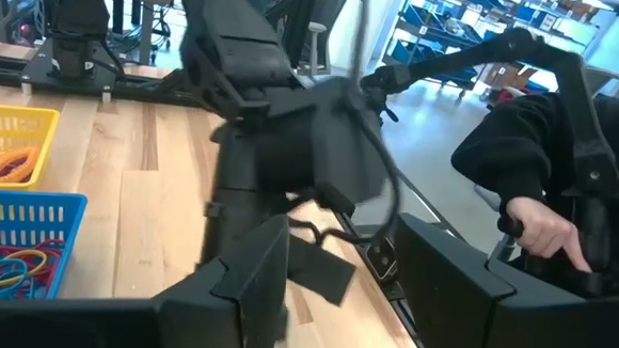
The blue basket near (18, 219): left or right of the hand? Left.
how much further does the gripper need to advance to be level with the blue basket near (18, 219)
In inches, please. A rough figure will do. ~7 in.
